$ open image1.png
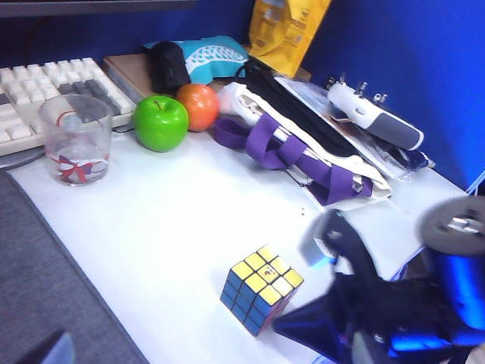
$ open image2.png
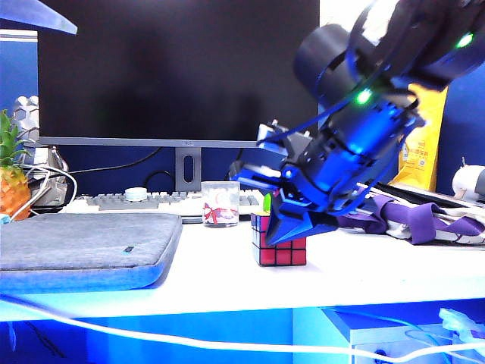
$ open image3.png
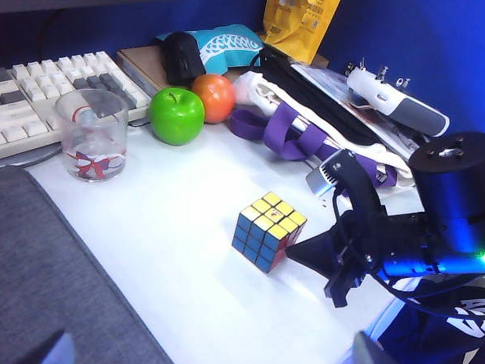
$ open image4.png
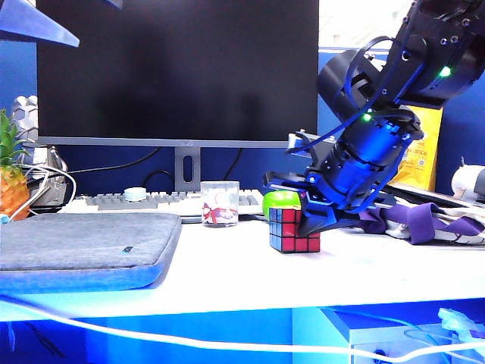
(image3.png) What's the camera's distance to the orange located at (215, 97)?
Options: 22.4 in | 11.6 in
22.4 in
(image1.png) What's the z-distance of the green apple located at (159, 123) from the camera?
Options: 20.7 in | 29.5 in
20.7 in
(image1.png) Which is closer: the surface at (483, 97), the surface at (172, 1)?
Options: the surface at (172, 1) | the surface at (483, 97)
the surface at (172, 1)
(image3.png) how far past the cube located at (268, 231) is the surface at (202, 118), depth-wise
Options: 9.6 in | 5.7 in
5.7 in
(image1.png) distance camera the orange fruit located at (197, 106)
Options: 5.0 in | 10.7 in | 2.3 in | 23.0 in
23.0 in
